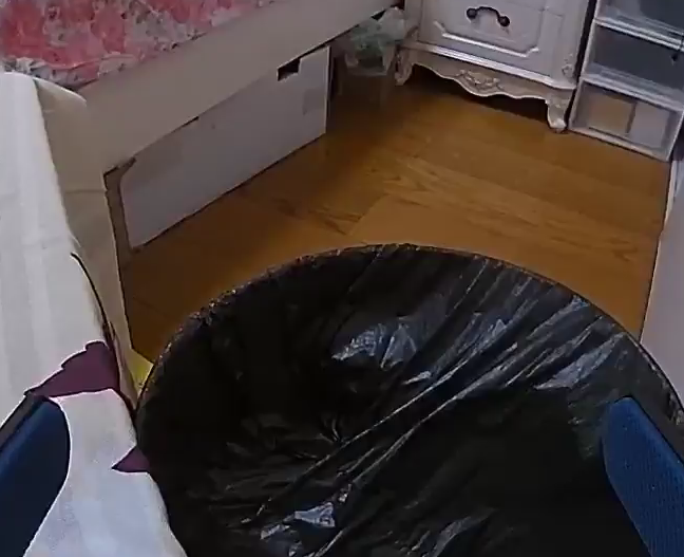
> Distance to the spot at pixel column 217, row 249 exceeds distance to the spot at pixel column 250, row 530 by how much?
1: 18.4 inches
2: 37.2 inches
2
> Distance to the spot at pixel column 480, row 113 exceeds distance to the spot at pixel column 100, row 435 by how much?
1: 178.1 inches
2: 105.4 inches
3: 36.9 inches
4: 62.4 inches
4
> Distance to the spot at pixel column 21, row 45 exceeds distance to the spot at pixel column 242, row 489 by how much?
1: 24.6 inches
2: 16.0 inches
2
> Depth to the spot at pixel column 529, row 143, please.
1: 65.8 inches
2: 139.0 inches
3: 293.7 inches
1
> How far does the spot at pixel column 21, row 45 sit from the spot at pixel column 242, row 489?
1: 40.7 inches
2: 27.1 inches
2
